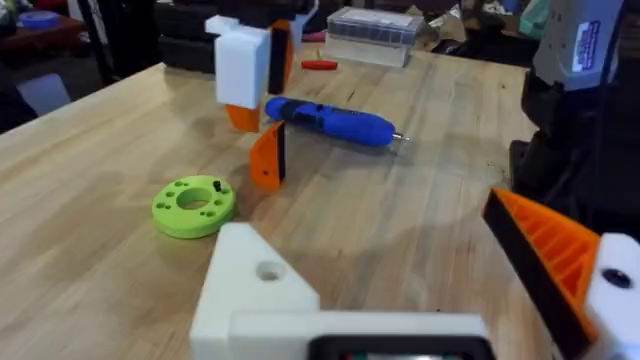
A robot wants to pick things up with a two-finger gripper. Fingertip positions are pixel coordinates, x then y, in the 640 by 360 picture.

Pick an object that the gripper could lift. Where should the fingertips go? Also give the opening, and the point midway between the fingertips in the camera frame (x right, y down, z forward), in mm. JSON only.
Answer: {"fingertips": [[242, 151], [297, 145]], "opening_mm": 64, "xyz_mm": [-55, -41, 426]}

